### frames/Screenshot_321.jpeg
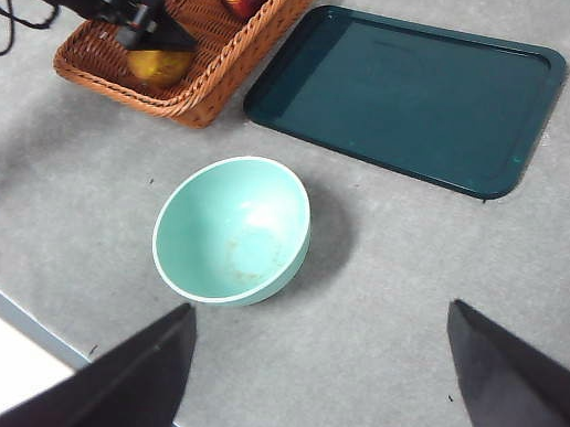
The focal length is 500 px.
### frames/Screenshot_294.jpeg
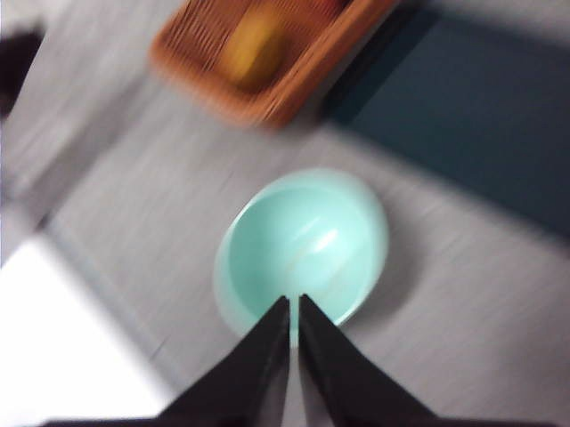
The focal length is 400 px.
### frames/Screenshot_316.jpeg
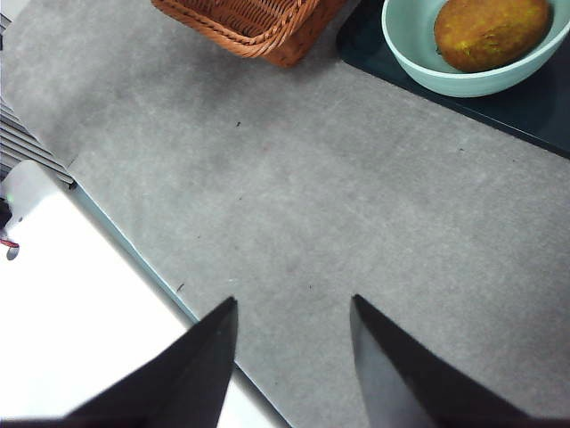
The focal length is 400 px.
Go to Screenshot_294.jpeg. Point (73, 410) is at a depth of 34.8 centimetres.
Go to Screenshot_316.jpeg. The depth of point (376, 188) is 30.4 centimetres.
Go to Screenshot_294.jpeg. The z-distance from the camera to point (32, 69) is 61.3 centimetres.
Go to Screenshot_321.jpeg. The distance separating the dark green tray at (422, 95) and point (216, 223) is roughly 21.6 centimetres.
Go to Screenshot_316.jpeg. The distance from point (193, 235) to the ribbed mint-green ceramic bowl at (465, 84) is 24.4 centimetres.
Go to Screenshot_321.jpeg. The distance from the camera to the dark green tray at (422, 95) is 43.9 centimetres.
